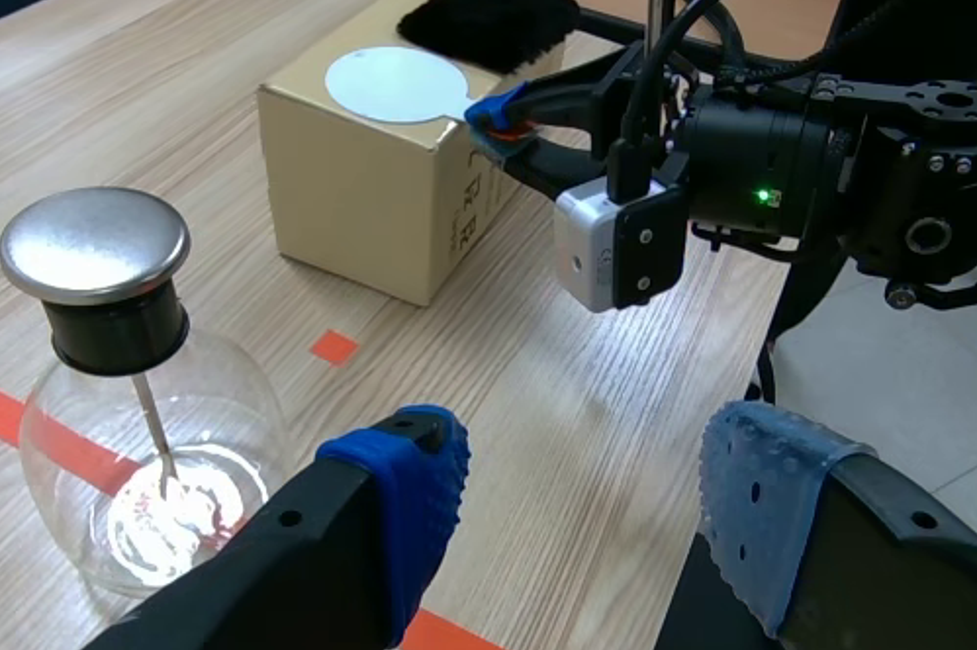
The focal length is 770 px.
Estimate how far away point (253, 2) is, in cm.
61.7
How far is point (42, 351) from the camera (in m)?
0.38
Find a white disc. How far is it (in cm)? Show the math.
Location: (388, 83)
Edge pixels: (327, 85), (466, 85)
Apparent span = 466 − 327 = 139 px
True span ≈ 6.8 cm
Distance from the camera = focal length × true span ÷ apparent span = 770 × 6.8 ÷ 139 = 37.7 cm
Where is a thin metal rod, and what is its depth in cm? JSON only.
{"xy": [139, 380], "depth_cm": 24.4}
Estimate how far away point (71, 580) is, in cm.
31.1
